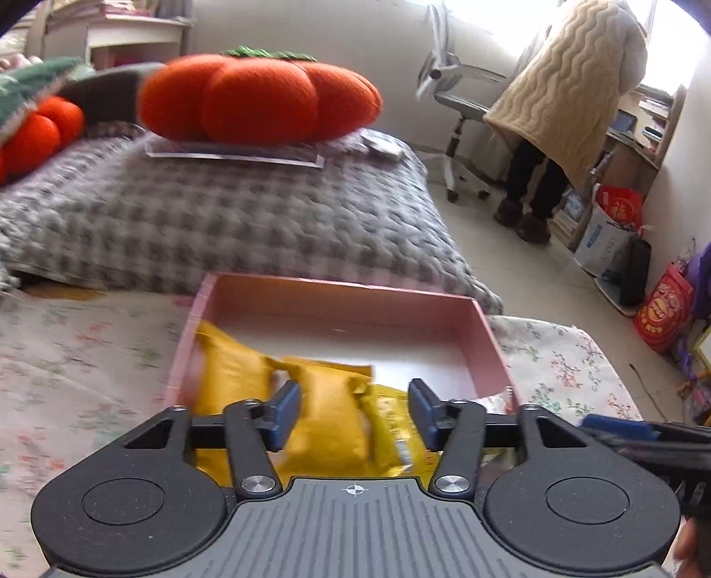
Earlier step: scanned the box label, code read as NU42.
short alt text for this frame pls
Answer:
Gripper over an open box of yellow packets
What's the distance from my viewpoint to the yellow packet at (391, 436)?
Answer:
about 7.9 in
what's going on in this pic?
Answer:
A black gripper is in front of an open pinkish box holding yellow packets on a floral cloth, with a checked bed or cushion behind it and a person standing in the background.
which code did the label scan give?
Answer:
NU42
